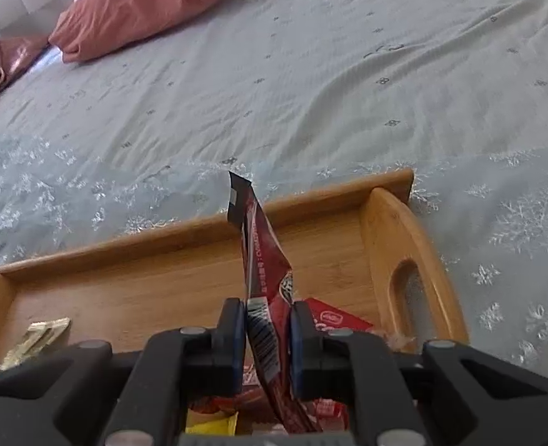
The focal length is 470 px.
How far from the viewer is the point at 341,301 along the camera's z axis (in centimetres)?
26.3

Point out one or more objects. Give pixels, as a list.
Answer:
- red snack packet [266, 299]

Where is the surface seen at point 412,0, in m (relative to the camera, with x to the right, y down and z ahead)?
(0.207, -0.327, 0.616)

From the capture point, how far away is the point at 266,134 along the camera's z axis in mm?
439

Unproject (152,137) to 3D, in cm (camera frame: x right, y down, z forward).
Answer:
(-14.1, -9.8, 52.4)

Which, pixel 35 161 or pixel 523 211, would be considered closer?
pixel 523 211

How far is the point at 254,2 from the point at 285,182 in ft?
2.10

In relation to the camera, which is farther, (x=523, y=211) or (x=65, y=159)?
(x=65, y=159)

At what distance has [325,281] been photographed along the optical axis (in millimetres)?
278

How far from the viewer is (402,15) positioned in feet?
1.93

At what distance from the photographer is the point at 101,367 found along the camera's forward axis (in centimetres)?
8.2

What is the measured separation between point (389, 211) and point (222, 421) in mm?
154

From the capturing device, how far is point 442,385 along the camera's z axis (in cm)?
7.9

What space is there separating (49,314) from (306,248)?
0.673ft

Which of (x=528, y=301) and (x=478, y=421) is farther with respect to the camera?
(x=528, y=301)

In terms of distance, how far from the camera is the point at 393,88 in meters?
0.44

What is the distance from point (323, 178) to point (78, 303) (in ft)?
0.70

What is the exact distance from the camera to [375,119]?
1.340 feet
